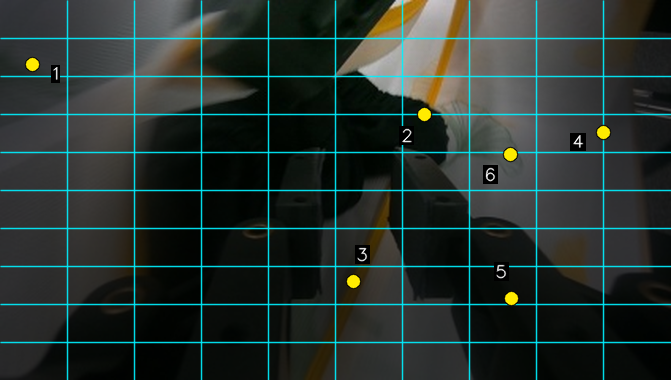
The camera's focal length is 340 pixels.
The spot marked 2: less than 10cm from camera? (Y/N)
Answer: N
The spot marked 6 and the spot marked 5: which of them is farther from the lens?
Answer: the spot marked 6
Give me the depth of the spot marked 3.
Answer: around 15.1cm
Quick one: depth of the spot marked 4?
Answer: around 18.0cm
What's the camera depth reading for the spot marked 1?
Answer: around 25.3cm
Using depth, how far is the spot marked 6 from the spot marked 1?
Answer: around 33.4cm
